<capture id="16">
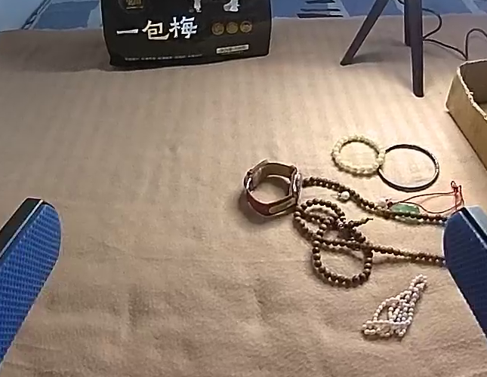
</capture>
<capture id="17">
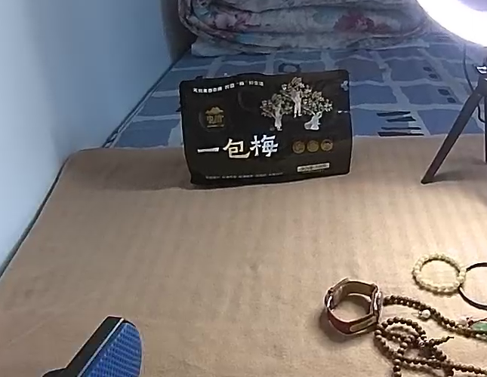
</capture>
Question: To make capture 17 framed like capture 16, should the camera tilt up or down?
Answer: down

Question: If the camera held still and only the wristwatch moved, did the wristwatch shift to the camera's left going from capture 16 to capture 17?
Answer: no

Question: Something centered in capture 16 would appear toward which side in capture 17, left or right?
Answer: right

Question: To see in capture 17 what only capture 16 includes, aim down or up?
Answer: down

